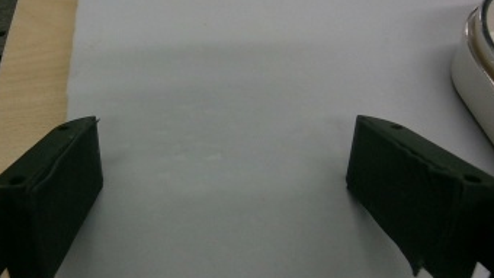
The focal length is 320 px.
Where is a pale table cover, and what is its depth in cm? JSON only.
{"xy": [220, 24], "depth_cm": 13.7}
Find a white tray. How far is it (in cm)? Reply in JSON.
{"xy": [481, 73], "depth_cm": 10.0}
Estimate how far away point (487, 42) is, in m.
0.10
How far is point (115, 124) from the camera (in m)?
0.11
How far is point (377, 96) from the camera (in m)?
0.12
